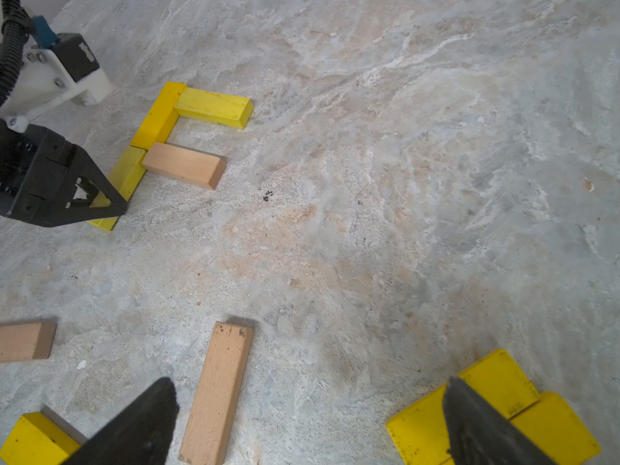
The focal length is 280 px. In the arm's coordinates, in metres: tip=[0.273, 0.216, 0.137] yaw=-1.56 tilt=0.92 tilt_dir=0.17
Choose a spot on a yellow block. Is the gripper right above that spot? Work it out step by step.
Yellow block: at (209, 106)
Where the gripper would land: (342, 379)
Gap right in the image ≈ -0.132 m
Gap up in the image ≈ 0.254 m
Image right, in the arm's axes = (cos(yaw), sin(yaw)) = (cos(-1.56), sin(-1.56)) = (0.011, -1.000)
Image up, in the arm's axes = (-sin(yaw), cos(yaw)) = (1.000, 0.011)
Move = gap right × image right + gap up × image up = -0.132 × (0.011, -1.000) + 0.254 × (1.000, 0.011) = (0.253, 0.135) m
New position = tip + move = (0.273, 0.216) + (0.253, 0.135) = (0.526, 0.351) m
Length of the move = √(0.253² + 0.135²) = 0.287 m
Lined up (within 0.02 m)? 0.287 ≥ 0.02, so no
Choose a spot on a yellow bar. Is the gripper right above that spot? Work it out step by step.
Yellow bar: at (154, 131)
Where the gripper would land: (342, 379)
Gap right in the image ≈ -0.197 m
Gap up in the image ≈ 0.233 m
Image right, in the arm's axes = (cos(yaw), sin(yaw)) = (cos(-1.56), sin(-1.56)) = (0.011, -1.000)
Image up, in the arm's axes = (-sin(yaw), cos(yaw)) = (1.000, 0.011)
Move = gap right × image right + gap up × image up = -0.197 × (0.011, -1.000) + 0.233 × (1.000, 0.011) = (0.231, 0.200) m
New position = tip + move = (0.273, 0.216) + (0.231, 0.200) = (0.504, 0.416) m
Length of the move = √(0.231² + 0.200²) = 0.306 m
Lined up (within 0.02 m)? 0.306 ≥ 0.02, so no
